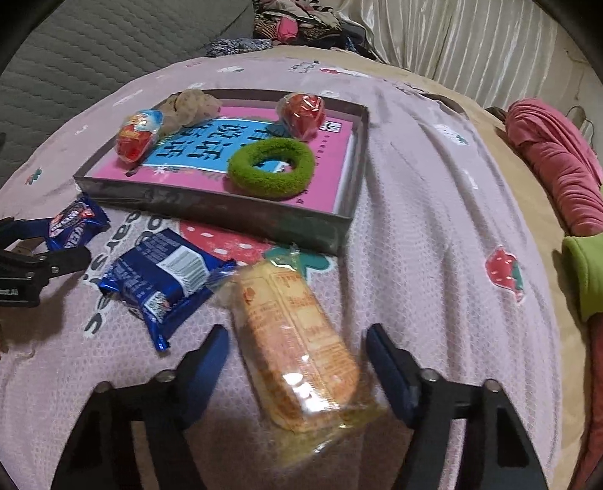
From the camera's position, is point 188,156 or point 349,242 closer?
point 349,242

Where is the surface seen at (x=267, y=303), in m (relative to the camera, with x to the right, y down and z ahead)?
(-0.015, 0.026, 0.102)

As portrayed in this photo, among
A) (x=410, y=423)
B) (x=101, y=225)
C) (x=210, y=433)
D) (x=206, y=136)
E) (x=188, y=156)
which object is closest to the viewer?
(x=410, y=423)

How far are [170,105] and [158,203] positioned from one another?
0.173 m

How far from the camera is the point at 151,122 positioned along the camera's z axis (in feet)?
0.677

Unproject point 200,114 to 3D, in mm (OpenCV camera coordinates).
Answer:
(-125, -168, 247)

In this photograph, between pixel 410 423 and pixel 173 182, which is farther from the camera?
pixel 173 182

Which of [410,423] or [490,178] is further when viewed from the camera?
[490,178]

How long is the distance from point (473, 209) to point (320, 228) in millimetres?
185

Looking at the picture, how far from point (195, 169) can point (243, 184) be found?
0.238 feet

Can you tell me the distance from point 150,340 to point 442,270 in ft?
0.651

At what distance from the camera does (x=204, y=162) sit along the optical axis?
0.214 meters

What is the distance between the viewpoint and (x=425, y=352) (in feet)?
0.372

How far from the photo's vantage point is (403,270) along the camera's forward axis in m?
0.150

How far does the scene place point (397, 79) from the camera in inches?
26.64

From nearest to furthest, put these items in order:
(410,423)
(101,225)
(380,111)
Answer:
1. (410,423)
2. (101,225)
3. (380,111)

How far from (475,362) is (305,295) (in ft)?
0.392

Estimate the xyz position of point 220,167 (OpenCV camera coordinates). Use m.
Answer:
(-0.077, -0.076, 0.210)

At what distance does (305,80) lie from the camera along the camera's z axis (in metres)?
0.396

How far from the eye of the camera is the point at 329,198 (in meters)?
0.189

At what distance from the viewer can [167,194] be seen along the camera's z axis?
159mm

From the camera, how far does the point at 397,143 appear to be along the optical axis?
26.2 centimetres

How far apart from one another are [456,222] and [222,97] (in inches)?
13.93
